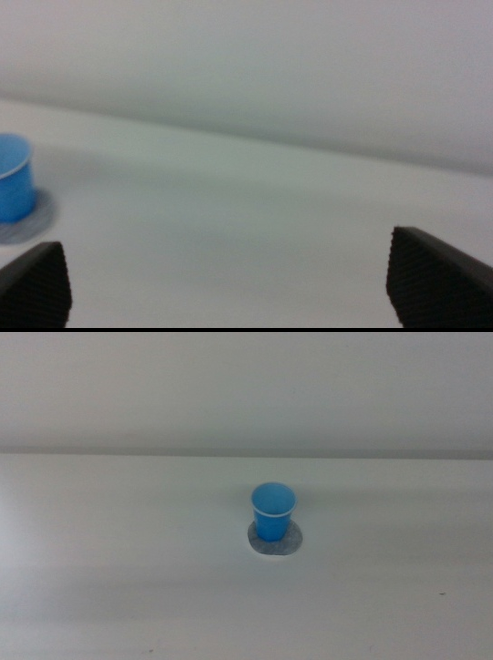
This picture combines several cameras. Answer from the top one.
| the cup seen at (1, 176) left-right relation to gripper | left |
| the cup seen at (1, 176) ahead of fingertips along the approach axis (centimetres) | 27.2 |
